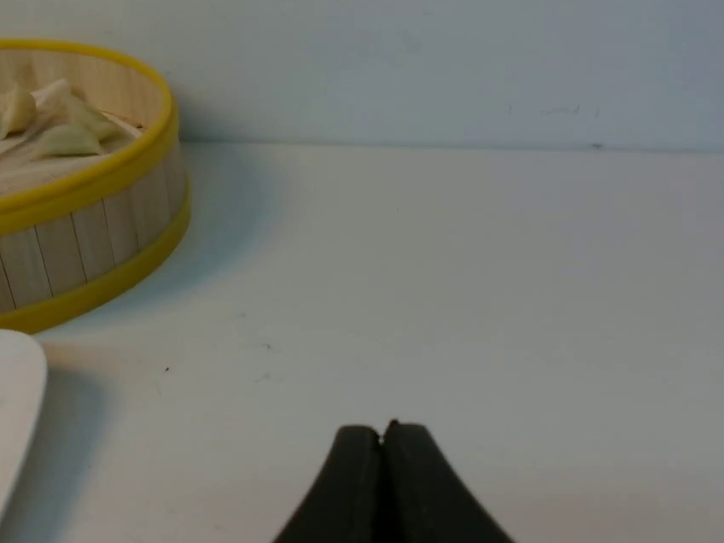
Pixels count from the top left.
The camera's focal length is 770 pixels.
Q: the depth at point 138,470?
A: 30.8 cm
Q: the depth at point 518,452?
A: 31.6 cm
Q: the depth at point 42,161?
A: 45.8 cm
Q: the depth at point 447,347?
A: 36.9 cm
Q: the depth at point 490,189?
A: 50.2 cm
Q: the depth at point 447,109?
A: 55.2 cm
